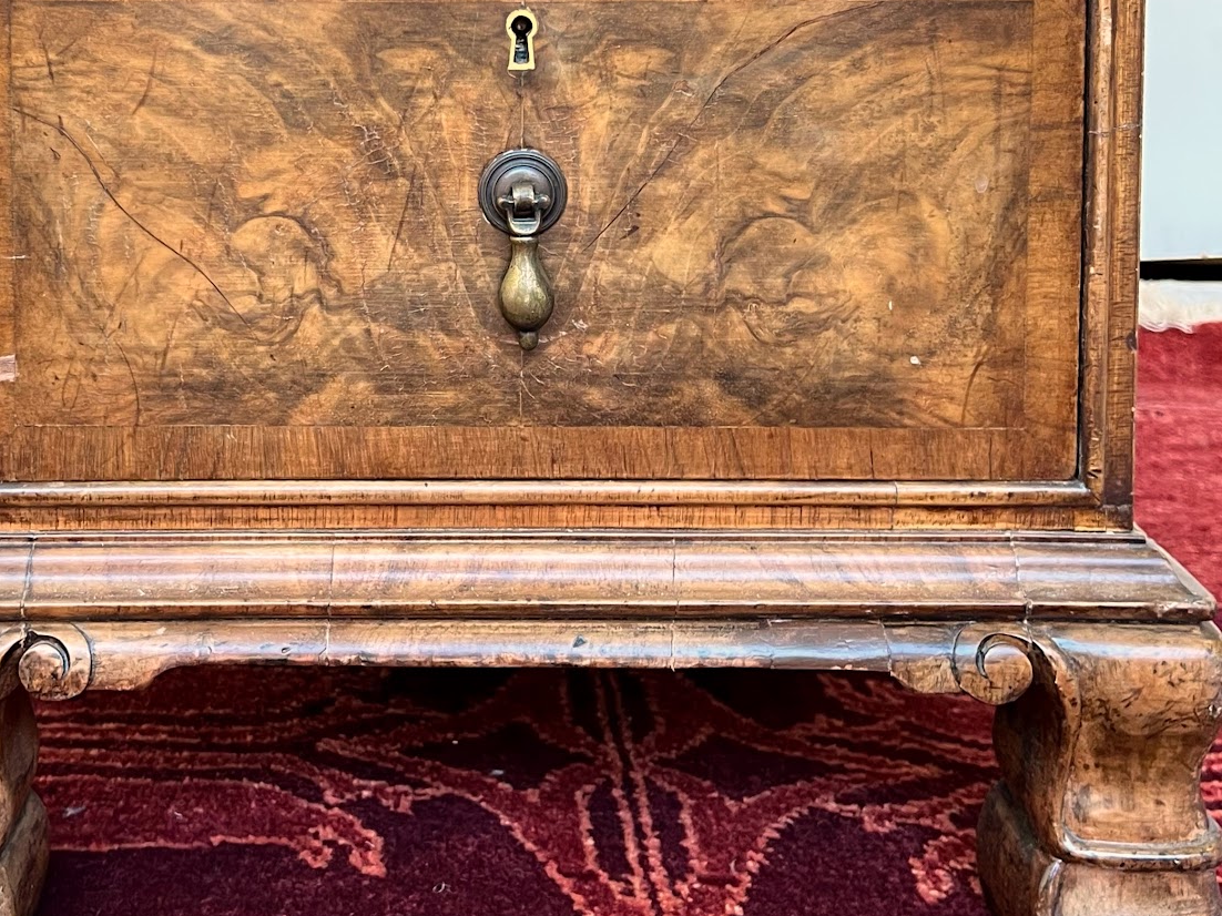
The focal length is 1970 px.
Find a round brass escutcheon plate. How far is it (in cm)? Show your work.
Pixel: (521, 172)
Edges: (478, 187), (566, 181)
Apparent size = √((566 − 478)² + (187 − 181)²) = 88 px
True size ≈ 2.5 cm
Distance = focal length × true size / apparent size = 1970 × 2.5 / 88 = 56.0 cm
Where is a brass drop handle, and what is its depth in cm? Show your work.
Pixel: (523, 223)
Edges: (520, 150), (528, 349)
Apparent size = √((528 − 520)² + (349 − 150)²) = 199 px
True size ≈ 5.7 cm
Distance = focal length × true size / apparent size = 1970 × 5.7 / 199 = 56.4 cm
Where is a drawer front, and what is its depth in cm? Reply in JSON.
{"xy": [678, 255], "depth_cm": 56.1}
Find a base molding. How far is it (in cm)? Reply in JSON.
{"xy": [522, 581], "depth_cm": 55.9}
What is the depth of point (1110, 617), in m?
0.55
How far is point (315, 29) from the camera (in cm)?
55.4
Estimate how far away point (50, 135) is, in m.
0.56
